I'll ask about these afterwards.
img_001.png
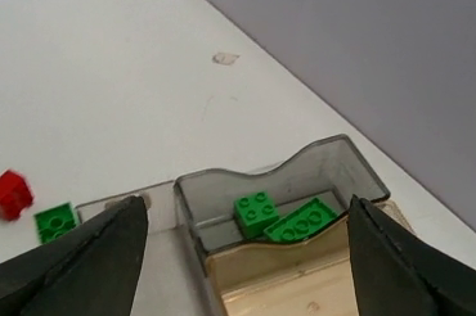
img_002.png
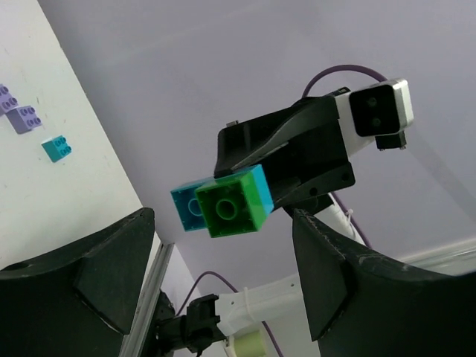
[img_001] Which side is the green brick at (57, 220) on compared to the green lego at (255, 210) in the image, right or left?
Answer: Left.
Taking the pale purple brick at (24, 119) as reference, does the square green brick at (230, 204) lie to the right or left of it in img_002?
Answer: Right.
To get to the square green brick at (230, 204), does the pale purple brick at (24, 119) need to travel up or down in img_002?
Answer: Down.
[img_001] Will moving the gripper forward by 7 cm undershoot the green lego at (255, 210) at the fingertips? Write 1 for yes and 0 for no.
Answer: 1
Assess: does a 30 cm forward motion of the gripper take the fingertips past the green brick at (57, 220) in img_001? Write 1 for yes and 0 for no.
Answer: 1
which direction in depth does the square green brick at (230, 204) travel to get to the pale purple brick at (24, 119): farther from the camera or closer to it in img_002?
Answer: Farther.
